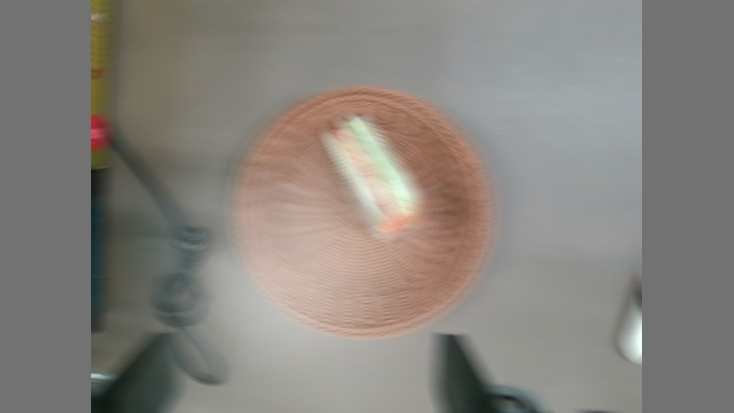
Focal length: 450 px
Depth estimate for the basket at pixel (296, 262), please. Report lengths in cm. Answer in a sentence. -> Its depth is about 56.7 cm.
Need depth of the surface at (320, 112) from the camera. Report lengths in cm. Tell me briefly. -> 49.7 cm.
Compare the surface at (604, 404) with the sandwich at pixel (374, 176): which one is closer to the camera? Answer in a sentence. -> The nearer one is the sandwich at pixel (374, 176).
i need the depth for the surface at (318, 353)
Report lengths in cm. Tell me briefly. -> 60.8 cm from the camera.
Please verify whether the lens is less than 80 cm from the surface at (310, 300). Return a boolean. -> True
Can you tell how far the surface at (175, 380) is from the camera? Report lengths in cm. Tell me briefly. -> 15.0 cm, roughly.
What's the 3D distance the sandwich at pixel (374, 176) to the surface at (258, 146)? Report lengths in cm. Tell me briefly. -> About 14.3 cm.
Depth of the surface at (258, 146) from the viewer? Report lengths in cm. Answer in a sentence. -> That's 49.8 cm.
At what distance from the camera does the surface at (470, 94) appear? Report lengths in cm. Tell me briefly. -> Depth: 53.1 cm.
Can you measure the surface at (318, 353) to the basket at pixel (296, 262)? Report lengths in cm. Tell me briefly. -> Straight line: 13.7 cm.
